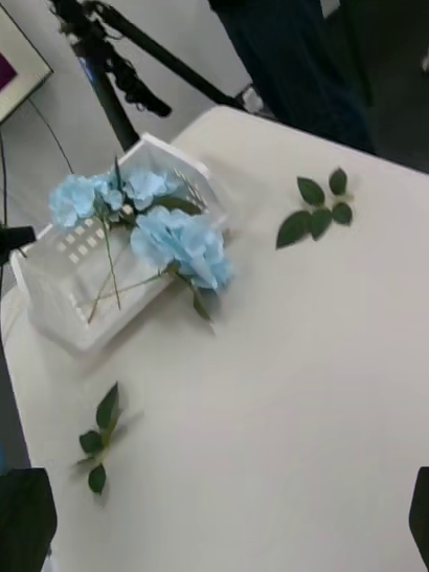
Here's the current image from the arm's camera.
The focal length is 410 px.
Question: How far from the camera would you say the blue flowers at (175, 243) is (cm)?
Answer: 60.0 cm.

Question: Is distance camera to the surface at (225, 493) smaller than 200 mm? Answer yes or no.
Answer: No.

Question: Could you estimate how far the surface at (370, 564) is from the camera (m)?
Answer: 0.375 m.

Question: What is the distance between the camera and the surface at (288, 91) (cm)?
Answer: 114.4 cm.

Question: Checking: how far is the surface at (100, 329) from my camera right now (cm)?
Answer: 67.1 cm.

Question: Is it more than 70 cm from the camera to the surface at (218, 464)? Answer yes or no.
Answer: No.

